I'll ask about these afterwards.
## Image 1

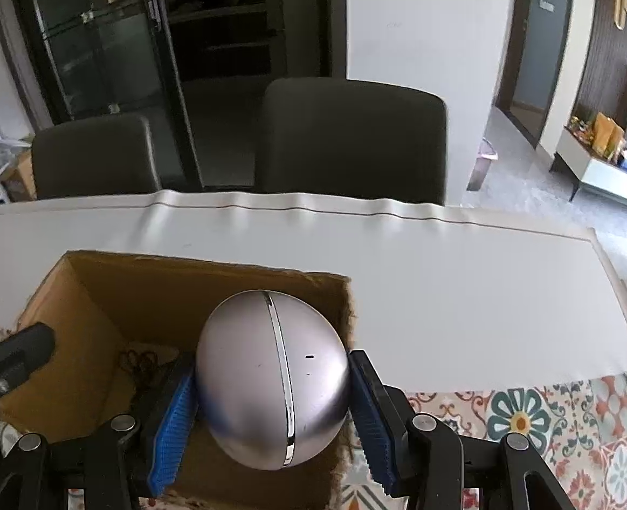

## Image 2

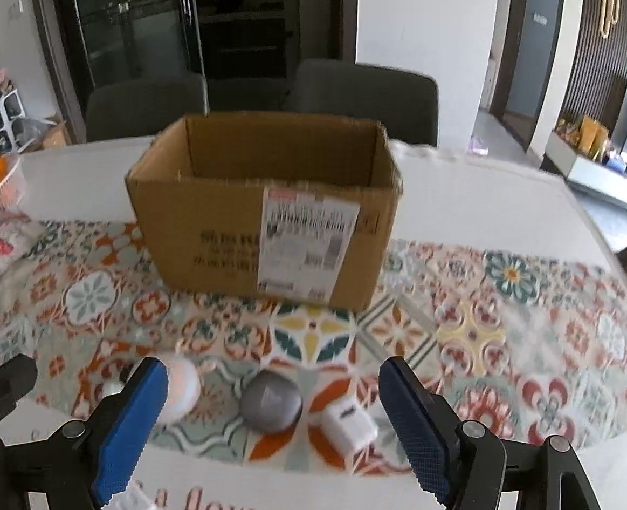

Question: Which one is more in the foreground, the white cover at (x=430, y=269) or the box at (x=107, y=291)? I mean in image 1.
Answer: The box, it seems.

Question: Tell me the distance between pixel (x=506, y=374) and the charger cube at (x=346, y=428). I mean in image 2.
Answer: Around 202 millimetres.

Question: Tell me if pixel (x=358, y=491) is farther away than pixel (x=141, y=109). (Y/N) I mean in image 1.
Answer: N.

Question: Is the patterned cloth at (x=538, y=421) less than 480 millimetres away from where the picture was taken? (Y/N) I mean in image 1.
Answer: Y.

